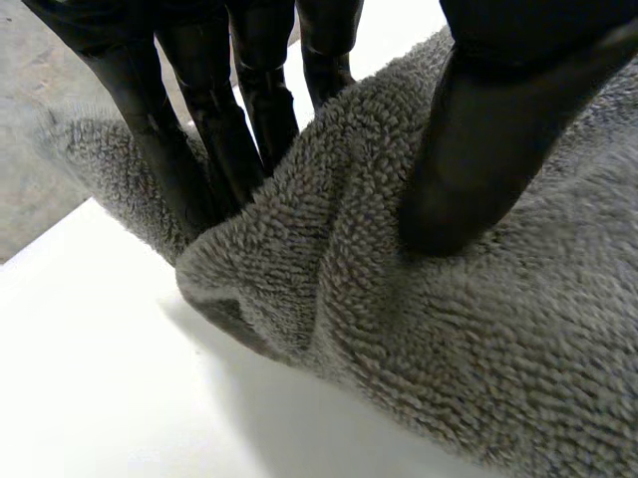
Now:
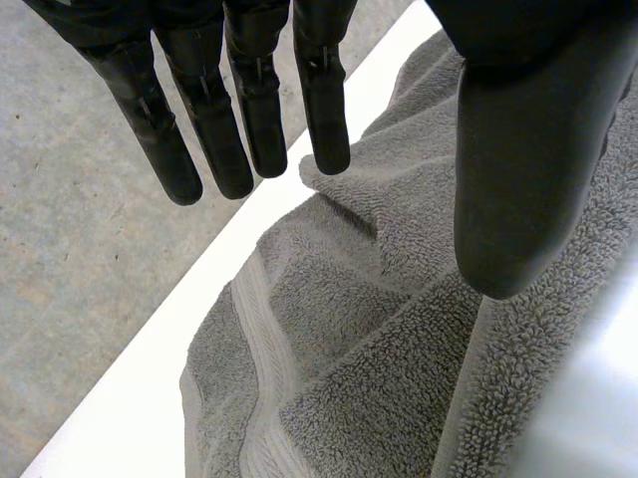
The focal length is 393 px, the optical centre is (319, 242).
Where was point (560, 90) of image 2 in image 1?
on the gripper
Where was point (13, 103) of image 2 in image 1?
out of view
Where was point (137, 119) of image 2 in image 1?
on the gripper
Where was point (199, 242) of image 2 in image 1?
hidden
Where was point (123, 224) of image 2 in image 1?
[47, 77]
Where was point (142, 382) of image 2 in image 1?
[41, 301]
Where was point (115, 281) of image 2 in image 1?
[23, 154]
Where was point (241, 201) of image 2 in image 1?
hidden
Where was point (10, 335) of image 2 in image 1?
out of view
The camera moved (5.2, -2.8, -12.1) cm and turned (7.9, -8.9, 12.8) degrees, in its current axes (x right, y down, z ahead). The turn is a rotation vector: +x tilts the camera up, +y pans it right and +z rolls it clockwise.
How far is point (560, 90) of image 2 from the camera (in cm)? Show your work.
Match in image 1: it moves with the camera, so can't triangulate
Depth by eye ≈ 5.6 cm
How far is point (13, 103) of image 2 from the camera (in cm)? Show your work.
Match in image 1: out of view, so can't triangulate
Depth by eye ≈ 53.0 cm
